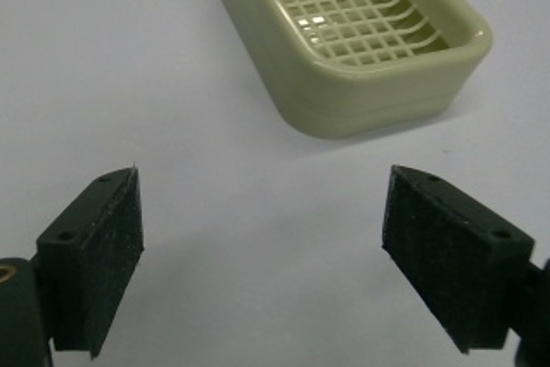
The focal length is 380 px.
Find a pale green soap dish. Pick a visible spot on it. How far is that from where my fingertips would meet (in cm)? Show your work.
Where the fingertips would meet: pixel (257, 194), depth ≈ 11.4 cm
Pale green soap dish: pixel (369, 42), depth ≈ 16.8 cm
Ahead = object depth − fingertip depth = 16.8 − 11.4 = 5.4 cm
Right of the fingertips ≈ 5.5 cm
Down from the fingertips ≈ -6.5 cm
Straight-line distance = √(ahead² + right² + down²) = √(5.4² + 5.5² + (-6.5)²) = 10.1 cm
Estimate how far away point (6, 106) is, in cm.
15.7
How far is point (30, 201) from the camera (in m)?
0.134
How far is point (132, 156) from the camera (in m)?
0.148
